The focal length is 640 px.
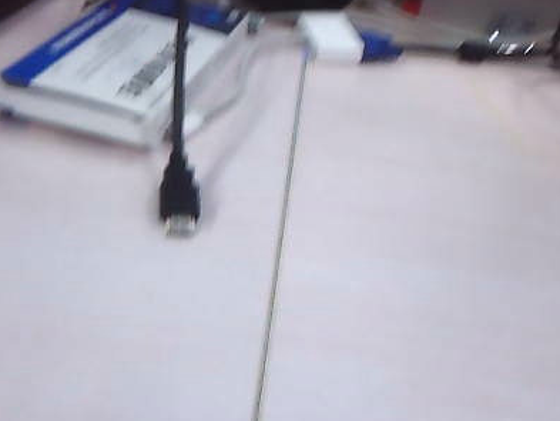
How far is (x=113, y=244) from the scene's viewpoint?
31.2cm

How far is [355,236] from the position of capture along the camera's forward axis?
34.3 centimetres

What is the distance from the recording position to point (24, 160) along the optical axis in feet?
1.165

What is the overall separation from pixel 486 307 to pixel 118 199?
0.195 meters

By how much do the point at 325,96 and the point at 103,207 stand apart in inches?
7.77

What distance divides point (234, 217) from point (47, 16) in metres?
0.265

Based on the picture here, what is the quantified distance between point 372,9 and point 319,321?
39.6 cm

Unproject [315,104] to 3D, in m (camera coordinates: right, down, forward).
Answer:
(0.025, -0.074, 0.452)

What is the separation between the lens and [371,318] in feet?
0.972

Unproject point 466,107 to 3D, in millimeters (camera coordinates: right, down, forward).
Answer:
(140, -77, 483)

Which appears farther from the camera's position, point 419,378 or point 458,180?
point 458,180

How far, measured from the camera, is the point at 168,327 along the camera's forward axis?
0.906 feet

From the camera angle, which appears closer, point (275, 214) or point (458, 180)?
point (275, 214)

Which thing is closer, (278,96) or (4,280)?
(4,280)

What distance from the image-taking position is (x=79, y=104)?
37.4 cm

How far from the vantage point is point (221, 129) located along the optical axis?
1.346 ft

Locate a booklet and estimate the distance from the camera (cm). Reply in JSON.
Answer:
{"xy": [123, 62], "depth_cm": 41.3}

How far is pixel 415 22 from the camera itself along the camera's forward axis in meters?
0.593
